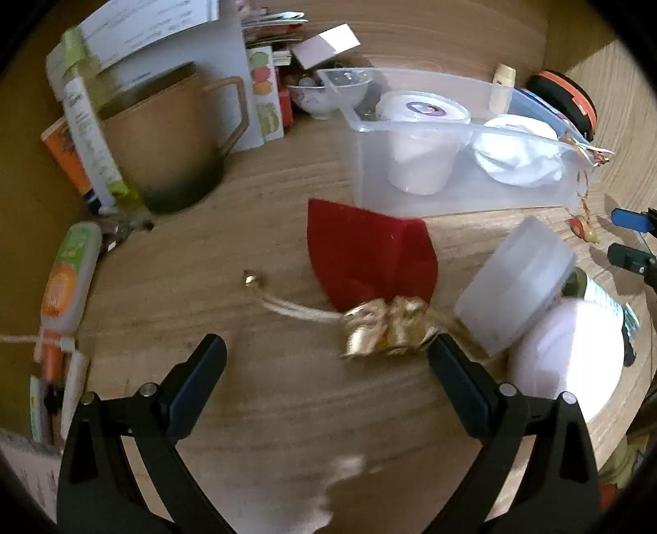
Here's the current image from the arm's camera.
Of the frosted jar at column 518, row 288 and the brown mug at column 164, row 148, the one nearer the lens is the frosted jar.
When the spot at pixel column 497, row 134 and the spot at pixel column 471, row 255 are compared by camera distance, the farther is the spot at pixel column 471, row 255.
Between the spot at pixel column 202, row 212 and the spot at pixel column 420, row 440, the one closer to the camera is the spot at pixel column 420, row 440.
